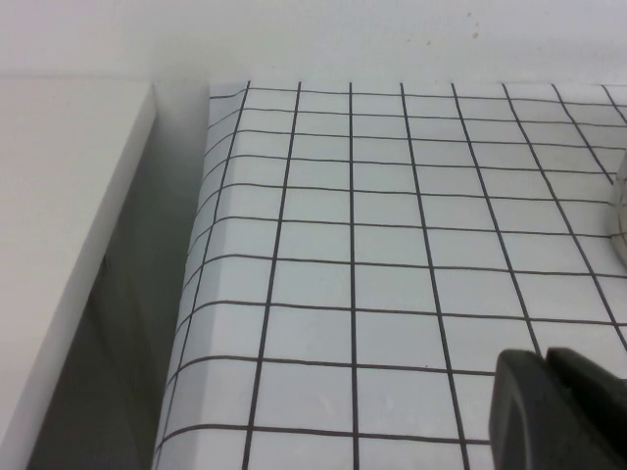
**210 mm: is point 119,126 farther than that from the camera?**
Yes

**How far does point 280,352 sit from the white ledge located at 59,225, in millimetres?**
The direct distance between the white ledge located at 59,225 and point 280,352 works out to 173 mm.

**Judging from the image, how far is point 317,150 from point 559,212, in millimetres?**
The straight-line distance between point 317,150 and point 559,212 is 178 mm.

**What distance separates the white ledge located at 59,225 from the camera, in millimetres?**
Seen from the camera, the white ledge located at 59,225 lies at a depth of 374 mm.

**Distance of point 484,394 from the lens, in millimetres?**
The camera is separated from point 484,394 by 290 mm.

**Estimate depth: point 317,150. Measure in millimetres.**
The scene depth at point 317,150 is 454 mm.

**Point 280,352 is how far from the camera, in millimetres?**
The z-distance from the camera to point 280,352 is 303 mm.

